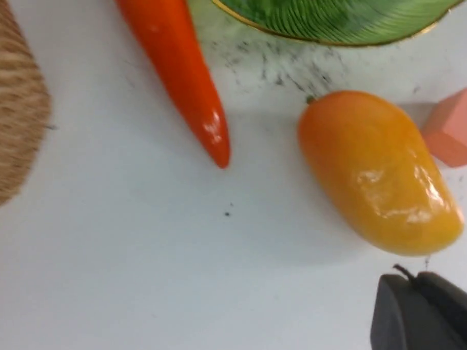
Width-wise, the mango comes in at 0.06 m.
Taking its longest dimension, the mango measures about 0.10 m.
